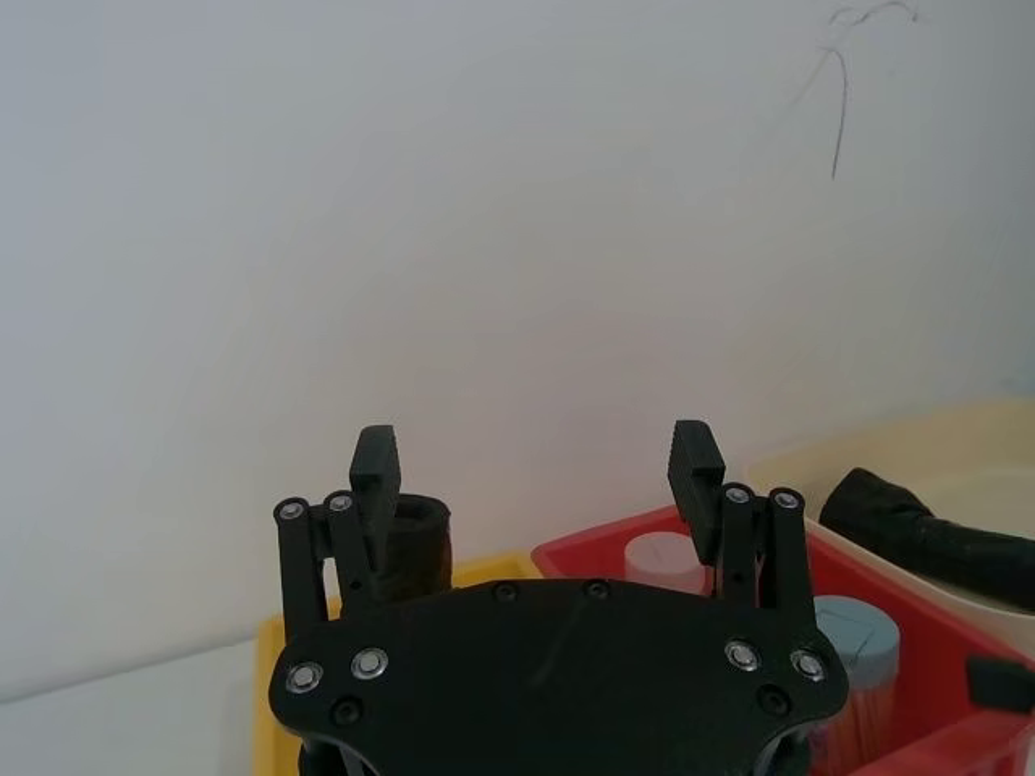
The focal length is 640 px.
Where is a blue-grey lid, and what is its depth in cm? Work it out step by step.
Position in the image: (861, 631)
Edge pixels: (841, 597), (887, 680)
Span in the image = √((887 - 841)² + (680 - 597)²) = 95 px
Physical span ≈ 4.3 cm
Depth = focal length × physical span / span in the image = 640 × 4.3 / 95 = 29.0 cm
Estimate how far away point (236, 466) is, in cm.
45.5
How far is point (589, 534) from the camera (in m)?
0.440
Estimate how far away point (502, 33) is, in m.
0.434
